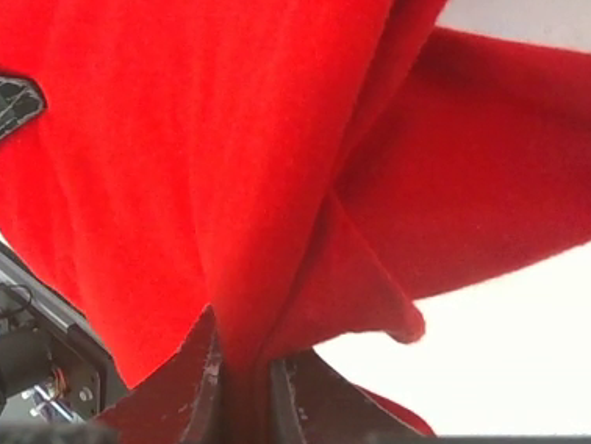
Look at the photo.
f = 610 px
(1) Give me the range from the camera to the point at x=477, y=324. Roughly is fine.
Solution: approx. 12 in
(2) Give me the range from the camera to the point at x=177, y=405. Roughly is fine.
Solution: approx. 3 in
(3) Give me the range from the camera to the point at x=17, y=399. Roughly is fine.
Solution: approx. 27 in
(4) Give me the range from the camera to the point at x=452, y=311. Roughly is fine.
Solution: approx. 13 in
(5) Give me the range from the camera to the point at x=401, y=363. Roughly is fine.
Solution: approx. 14 in
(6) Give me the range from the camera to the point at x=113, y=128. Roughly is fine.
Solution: approx. 8 in
